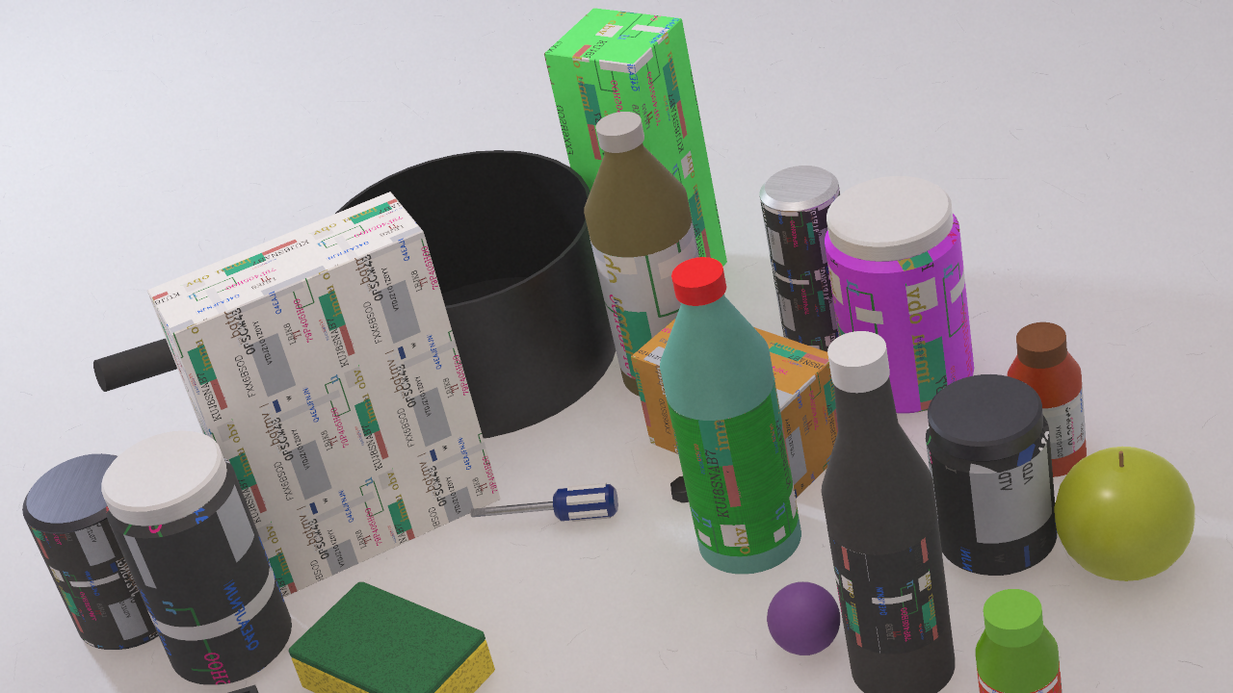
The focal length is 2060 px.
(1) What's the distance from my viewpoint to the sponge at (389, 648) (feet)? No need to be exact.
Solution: 4 feet
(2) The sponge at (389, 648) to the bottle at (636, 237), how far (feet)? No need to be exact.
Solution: 1 foot
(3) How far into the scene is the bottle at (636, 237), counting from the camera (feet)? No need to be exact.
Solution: 4 feet
